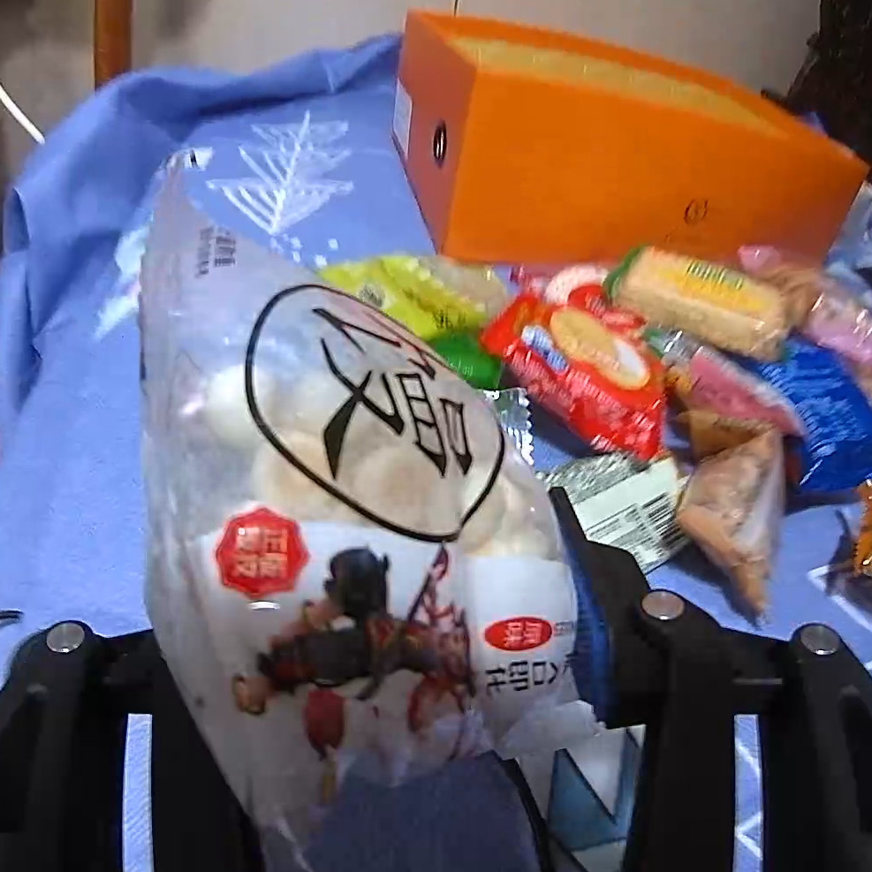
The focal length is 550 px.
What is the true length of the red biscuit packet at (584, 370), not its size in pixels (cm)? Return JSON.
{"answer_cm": 7.7}

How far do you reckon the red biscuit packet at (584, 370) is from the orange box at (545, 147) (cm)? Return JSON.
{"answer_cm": 13.0}

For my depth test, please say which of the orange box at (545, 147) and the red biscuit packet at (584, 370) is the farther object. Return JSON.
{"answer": "orange box"}

